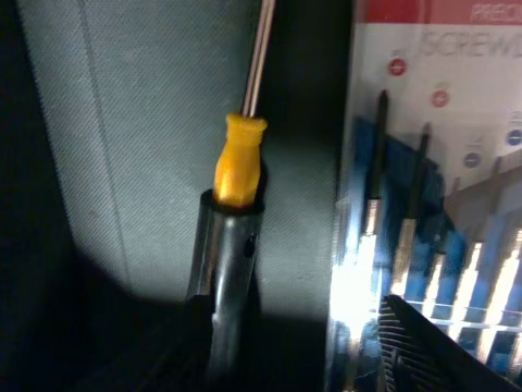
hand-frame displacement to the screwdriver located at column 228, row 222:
Left 18 mm; up 24 mm; forward 13 mm
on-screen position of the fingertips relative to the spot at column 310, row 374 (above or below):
Above
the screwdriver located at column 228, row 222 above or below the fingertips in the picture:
Above
